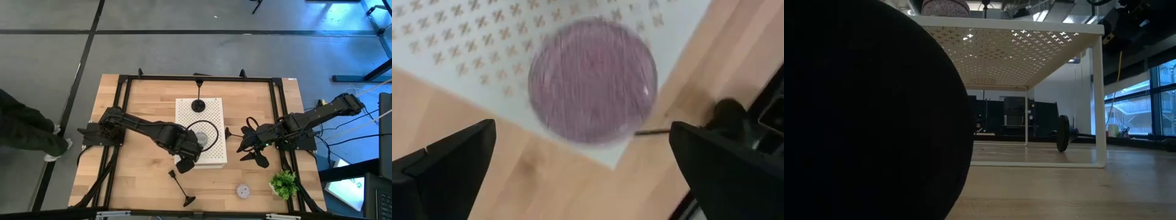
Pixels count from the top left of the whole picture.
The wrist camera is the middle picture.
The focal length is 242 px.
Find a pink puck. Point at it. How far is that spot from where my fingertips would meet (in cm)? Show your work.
Where the fingertips would meet: at (581, 130), depth ≈ 11.0 cm
Pink puck: at (593, 78), depth ≈ 11.9 cm
Ahead = object depth − fingertip depth = 11.9 − 11.0 = 0.9 cm
Right of the fingertips ≈ 0.7 cm
Down from the fingertips ≈ -2.4 cm
Distance = √(ahead² + right² + down²) = √(0.9² + 0.7² + (-2.4)²) = 2.7 cm
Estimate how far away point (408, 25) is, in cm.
14.8
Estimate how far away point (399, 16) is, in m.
0.147
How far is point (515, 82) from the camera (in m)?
0.156
